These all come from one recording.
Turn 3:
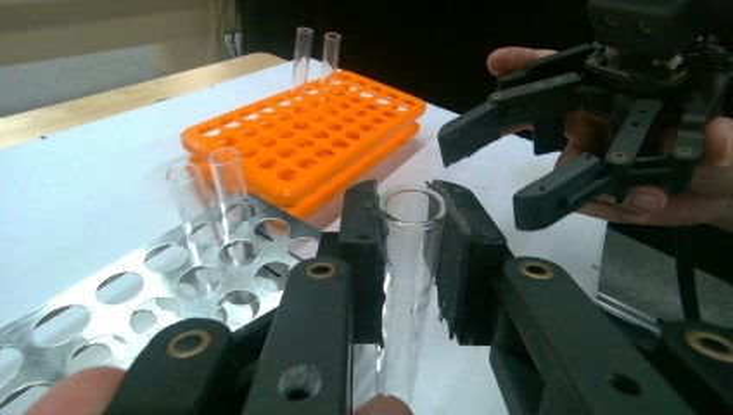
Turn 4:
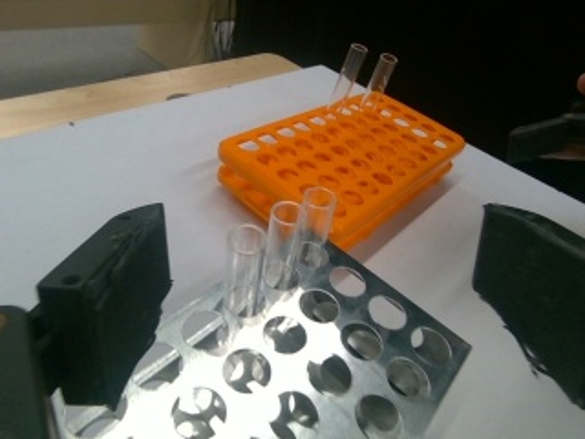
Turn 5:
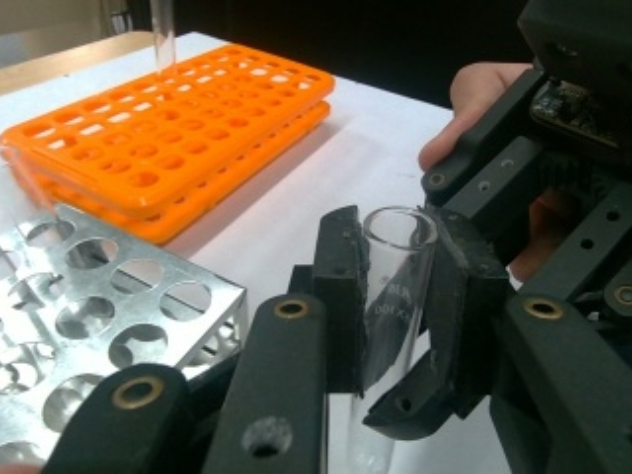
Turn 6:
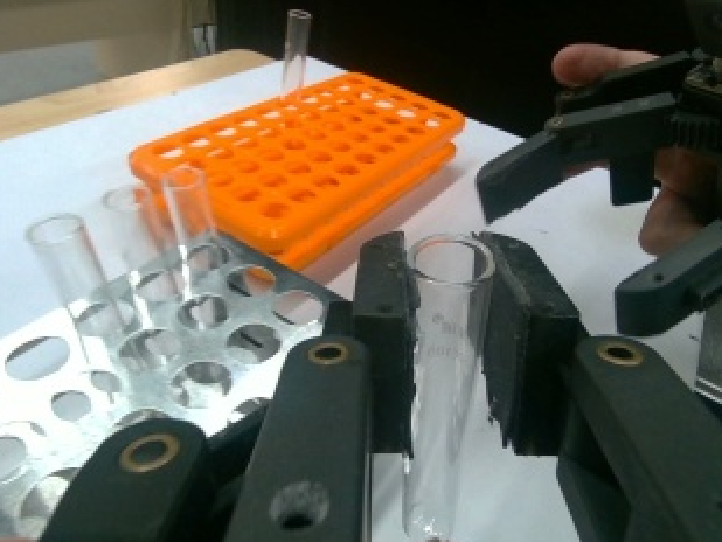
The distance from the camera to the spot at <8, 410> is 15.0 centimeters.
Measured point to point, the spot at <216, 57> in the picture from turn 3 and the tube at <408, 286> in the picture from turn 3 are 193.8 centimeters apart.
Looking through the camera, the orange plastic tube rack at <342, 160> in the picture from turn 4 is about 33.1 centimeters away.
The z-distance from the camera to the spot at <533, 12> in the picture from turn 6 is 98.5 centimeters.
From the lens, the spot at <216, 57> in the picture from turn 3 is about 174.4 centimeters away.
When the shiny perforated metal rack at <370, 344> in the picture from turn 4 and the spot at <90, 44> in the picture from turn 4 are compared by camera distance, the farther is the spot at <90, 44> in the picture from turn 4.
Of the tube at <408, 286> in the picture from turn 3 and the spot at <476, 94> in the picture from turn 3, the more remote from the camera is the spot at <476, 94> in the picture from turn 3.
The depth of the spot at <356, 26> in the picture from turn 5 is 107.8 centimeters.
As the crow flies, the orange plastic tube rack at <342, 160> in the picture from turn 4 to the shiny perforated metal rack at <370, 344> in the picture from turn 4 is 18.8 centimeters.
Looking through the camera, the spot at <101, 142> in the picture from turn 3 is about 36.4 centimeters away.
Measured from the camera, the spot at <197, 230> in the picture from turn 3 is 19.5 centimeters away.
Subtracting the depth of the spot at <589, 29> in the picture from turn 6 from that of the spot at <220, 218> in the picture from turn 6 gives -64.7 centimeters.
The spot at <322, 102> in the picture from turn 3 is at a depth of 39.4 centimeters.
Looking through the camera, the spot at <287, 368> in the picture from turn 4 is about 15.4 centimeters away.
